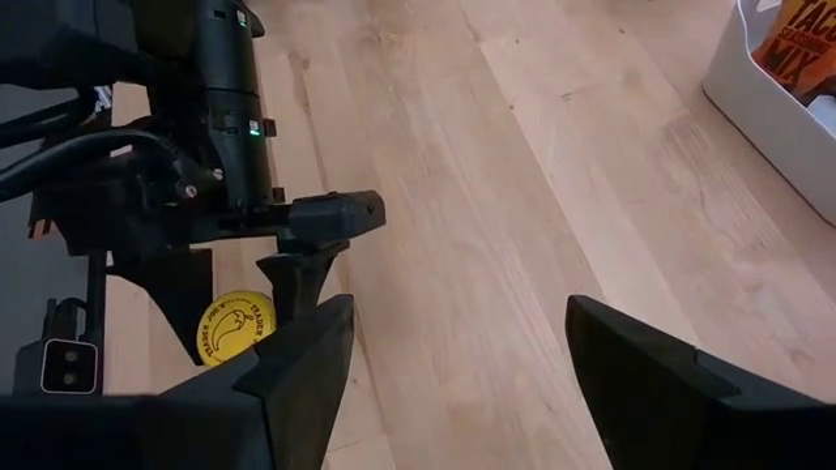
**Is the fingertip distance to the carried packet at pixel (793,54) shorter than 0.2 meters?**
No.

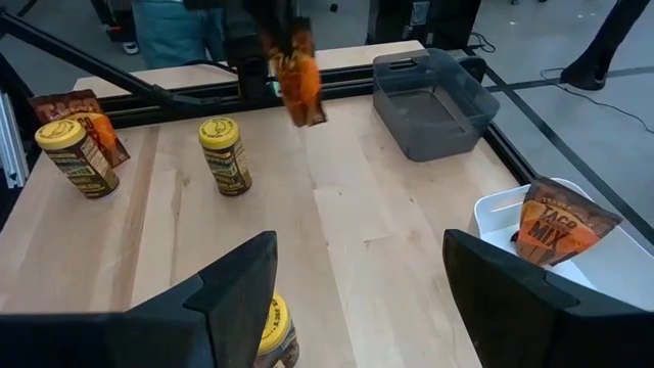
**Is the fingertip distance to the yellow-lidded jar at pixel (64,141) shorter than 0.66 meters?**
Yes.

